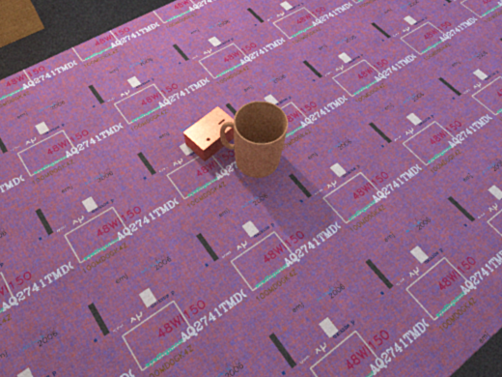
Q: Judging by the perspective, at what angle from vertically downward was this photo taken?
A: 29 deg
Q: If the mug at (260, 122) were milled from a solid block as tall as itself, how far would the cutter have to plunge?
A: 11.5 cm
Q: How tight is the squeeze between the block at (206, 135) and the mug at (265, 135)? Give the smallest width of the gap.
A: 0.9 cm
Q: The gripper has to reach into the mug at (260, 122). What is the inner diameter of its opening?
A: 9.1 cm
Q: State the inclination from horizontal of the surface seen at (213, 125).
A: 1 deg
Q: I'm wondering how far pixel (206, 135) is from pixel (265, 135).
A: 12.1 cm
